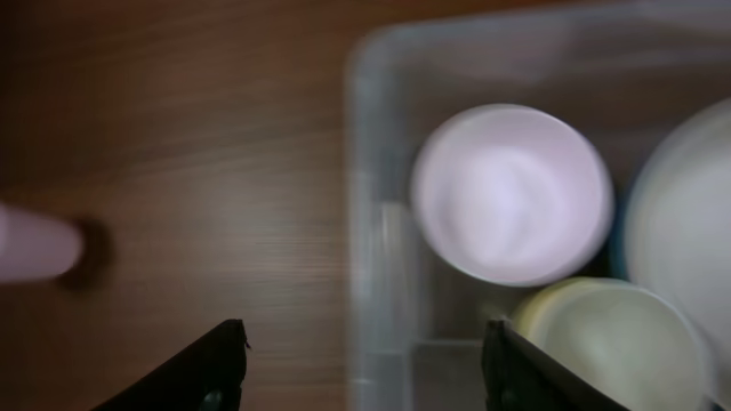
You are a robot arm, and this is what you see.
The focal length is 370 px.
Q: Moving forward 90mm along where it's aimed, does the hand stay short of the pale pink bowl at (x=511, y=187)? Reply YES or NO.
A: YES
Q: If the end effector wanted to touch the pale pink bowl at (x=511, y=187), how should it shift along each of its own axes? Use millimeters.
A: right: 111mm, down: 40mm, forward: 190mm
